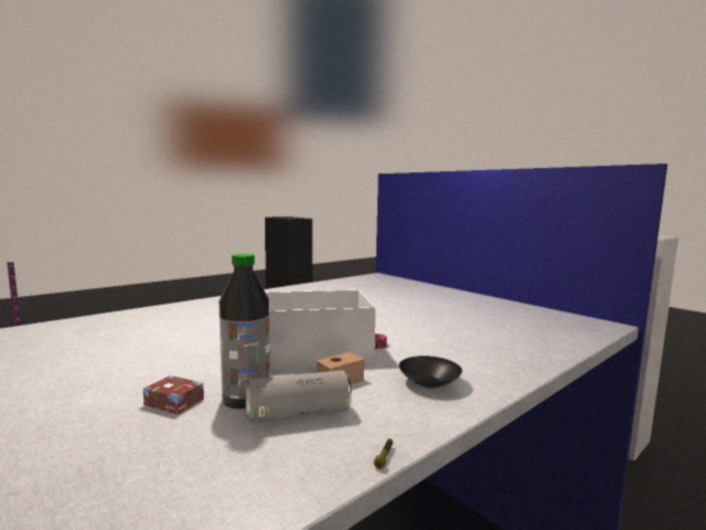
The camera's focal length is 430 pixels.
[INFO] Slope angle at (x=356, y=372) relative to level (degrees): 90
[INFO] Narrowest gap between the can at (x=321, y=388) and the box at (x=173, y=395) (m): 0.075
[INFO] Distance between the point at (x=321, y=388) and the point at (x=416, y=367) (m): 0.209
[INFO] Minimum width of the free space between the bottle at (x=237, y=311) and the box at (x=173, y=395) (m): 0.025
